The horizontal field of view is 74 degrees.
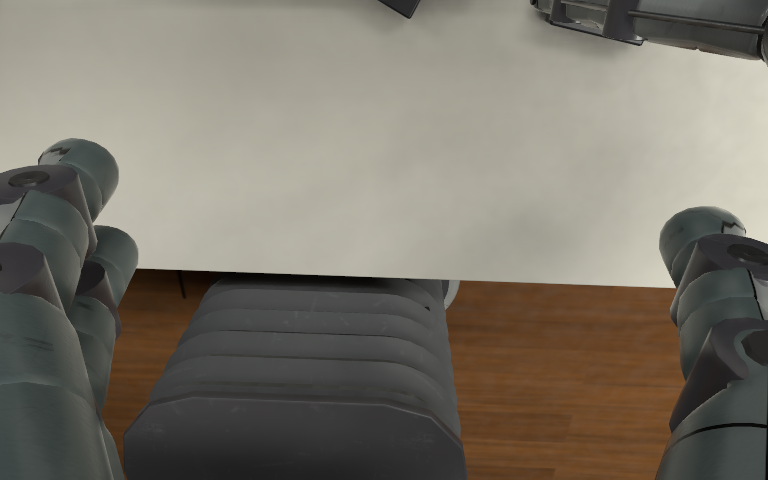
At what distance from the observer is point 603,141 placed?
1.386 feet

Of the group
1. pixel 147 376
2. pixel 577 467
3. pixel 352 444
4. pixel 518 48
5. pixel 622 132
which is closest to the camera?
pixel 518 48

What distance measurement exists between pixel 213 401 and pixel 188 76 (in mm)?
264

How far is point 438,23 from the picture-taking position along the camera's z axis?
1.243 ft

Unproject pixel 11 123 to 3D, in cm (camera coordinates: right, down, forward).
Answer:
(-31.1, -9.7, 42.7)

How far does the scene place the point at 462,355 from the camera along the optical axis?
1545mm

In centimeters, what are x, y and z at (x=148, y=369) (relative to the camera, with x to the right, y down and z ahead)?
(-74.0, 40.7, 160.8)

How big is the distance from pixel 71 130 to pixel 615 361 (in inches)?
60.60

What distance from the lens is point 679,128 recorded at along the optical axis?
0.415m

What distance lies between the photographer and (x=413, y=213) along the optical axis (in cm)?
46.1

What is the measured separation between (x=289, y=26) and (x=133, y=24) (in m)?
0.118

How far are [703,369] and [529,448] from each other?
1.873 m

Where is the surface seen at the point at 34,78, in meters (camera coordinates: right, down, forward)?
(-0.278, -0.129, 0.407)

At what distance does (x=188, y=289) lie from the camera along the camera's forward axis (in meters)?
1.441

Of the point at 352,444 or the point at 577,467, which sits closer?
the point at 352,444

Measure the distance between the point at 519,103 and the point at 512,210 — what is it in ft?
0.316

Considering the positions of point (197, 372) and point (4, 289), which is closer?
point (4, 289)

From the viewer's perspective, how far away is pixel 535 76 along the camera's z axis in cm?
39.7

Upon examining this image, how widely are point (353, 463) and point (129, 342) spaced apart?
1.324 meters

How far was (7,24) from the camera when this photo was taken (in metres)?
0.387

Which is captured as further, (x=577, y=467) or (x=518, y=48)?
(x=577, y=467)

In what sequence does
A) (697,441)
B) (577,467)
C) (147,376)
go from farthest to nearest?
(577,467)
(147,376)
(697,441)

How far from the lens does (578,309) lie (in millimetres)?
1444
